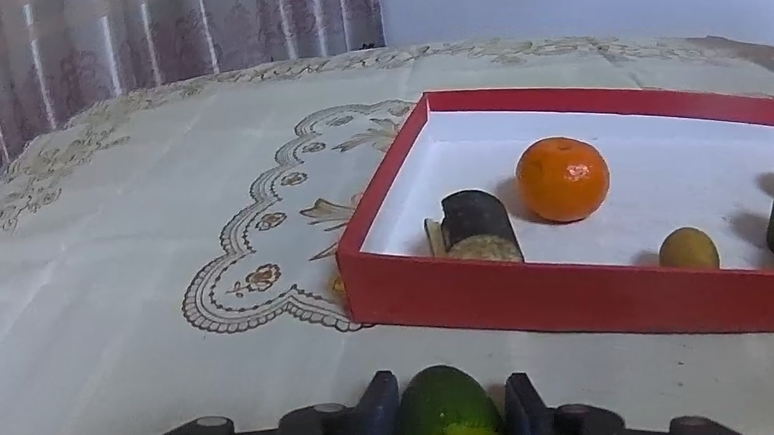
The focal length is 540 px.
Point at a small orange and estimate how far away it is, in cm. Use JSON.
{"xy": [562, 174], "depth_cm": 23.5}
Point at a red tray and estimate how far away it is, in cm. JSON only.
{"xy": [650, 136], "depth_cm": 32.2}
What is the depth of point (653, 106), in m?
0.32
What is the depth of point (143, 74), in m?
0.80
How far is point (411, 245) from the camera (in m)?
0.25
